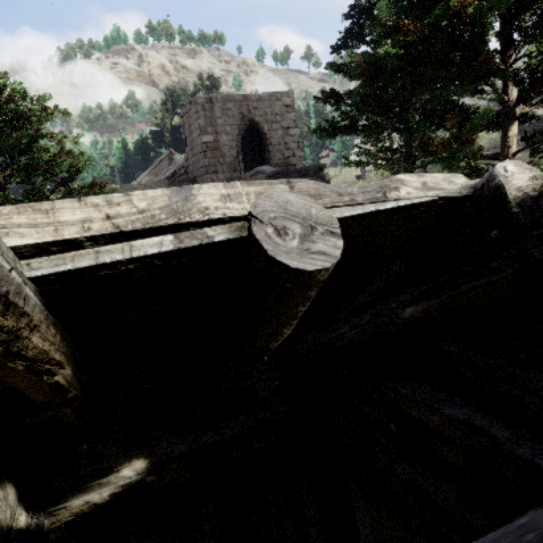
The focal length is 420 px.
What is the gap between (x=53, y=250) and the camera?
1082 millimetres

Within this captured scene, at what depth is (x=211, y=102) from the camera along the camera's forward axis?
76.5ft

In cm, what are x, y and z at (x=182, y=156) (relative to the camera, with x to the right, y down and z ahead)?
(-749, -957, 3522)

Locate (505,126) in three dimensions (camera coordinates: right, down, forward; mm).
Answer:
(4171, -2605, 7764)

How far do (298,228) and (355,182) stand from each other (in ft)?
155

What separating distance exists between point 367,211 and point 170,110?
211ft

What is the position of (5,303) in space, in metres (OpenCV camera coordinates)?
(-0.58, 0.07, 0.90)

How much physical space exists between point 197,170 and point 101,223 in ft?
83.1

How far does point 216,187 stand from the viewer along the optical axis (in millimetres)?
1273

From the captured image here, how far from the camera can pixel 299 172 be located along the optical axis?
22854 mm

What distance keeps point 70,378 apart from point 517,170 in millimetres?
1781

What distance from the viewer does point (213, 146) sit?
23.6m

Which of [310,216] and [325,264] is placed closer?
[325,264]

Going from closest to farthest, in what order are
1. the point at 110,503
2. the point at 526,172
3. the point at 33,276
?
the point at 33,276 < the point at 526,172 < the point at 110,503

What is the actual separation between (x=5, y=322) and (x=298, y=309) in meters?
0.86

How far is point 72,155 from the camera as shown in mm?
11920

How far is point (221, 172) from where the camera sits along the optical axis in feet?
78.7

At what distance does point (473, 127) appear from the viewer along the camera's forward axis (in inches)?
238

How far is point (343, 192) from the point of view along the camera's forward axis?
4.66 feet

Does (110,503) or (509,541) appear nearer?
(509,541)

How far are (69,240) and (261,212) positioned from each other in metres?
0.52

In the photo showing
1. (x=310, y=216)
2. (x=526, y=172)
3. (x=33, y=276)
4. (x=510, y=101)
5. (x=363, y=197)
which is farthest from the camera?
(x=510, y=101)
